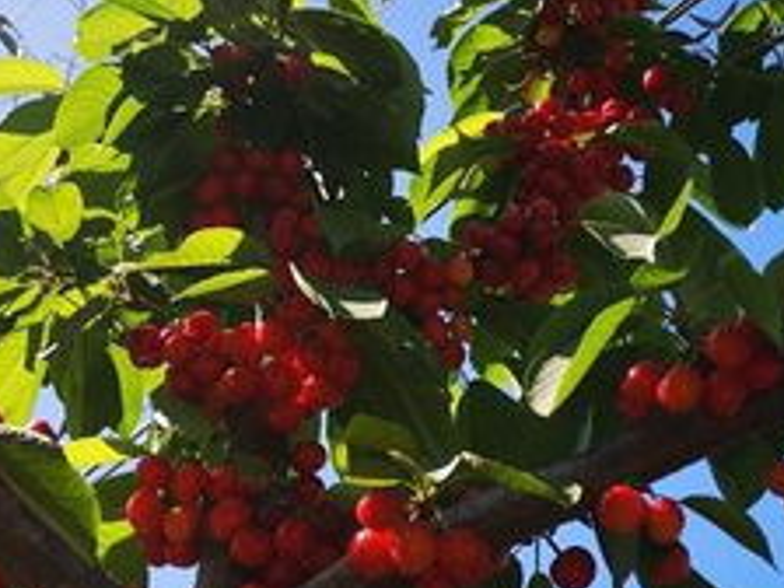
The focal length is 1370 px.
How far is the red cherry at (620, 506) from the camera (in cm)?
60.8
